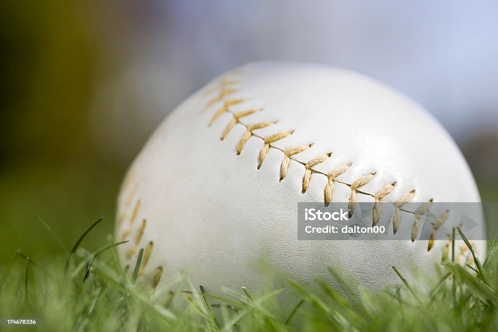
Input: Depth estimate for the green grass blade @ (x=475, y=257), please. Reply in plain English.
Output: The estimated depth of the green grass blade @ (x=475, y=257) from the camera is 6.1 inches.
Input: what's the real distance the green grass blade @ (x=475, y=257) to the white softball @ (x=277, y=167)
Reply in plain English.
Output: In the real scene, the green grass blade @ (x=475, y=257) and the white softball @ (x=277, y=167) are separated by 2.1 inches, point to point.
Input: Can you tell how far the white softball @ (x=277, y=167) is from the camera? Reply in plain English.
Output: The camera is separated from the white softball @ (x=277, y=167) by 6.5 inches.
Input: How long is the white softball @ (x=277, y=167), measured along its longest visible side? Reply in plain English.
Output: The actual length of the white softball @ (x=277, y=167) is close to 3.6 inches.
